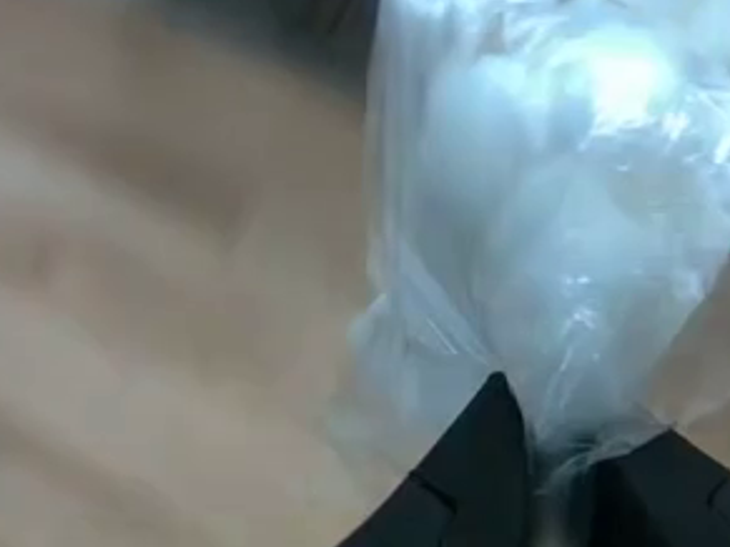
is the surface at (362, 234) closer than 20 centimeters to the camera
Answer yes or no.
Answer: no
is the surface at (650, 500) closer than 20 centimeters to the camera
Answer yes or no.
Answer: yes
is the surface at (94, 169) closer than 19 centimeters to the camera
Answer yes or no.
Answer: no
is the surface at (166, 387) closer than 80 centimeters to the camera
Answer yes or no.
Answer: yes
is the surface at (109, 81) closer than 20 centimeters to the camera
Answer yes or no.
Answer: no
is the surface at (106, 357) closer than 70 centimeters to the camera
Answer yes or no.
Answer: yes
